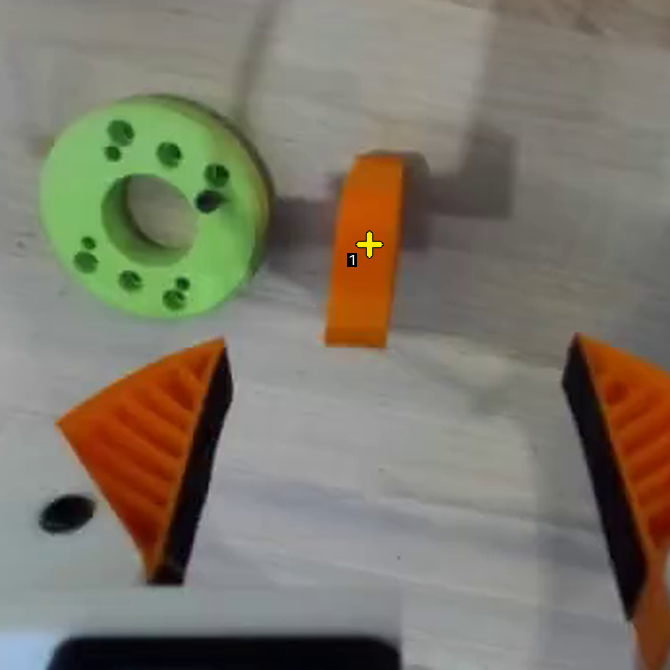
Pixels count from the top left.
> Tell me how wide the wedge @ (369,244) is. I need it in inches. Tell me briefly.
Roughly 0.8 inches.
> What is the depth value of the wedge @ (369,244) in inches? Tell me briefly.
The depth is 9.0 inches.
